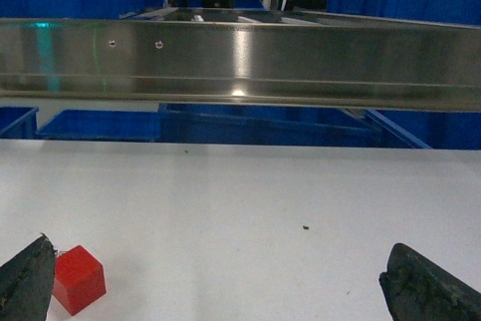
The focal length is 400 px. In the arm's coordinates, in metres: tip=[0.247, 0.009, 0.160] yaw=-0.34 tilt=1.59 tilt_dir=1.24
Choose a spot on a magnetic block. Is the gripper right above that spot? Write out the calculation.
Magnetic block: pixel (79, 278)
Where the gripper would land: below the image
Gap right in the image ≈ -0.094 m
Gap up in the image ≈ 0.155 m
Image right, in the arm's axes = (cos(yaw), sin(yaw)) = (cos(-0.34), sin(-0.34)) = (0.943, -0.333)
Image up, in the arm's axes = (-sin(yaw), cos(yaw)) = (0.333, 0.943)
Move = gap right × image right + gap up × image up = -0.094 × (0.943, -0.333) + 0.155 × (0.333, 0.943) = (-0.037, 0.177) m
New position = tip + move = (0.247, 0.009) + (-0.037, 0.177) = (0.210, 0.186) m
Distance to move = √((-0.037)² + 0.177²) = 0.181 m
Lined up (within 0.02 m)? 0.181 ≥ 0.02, so no
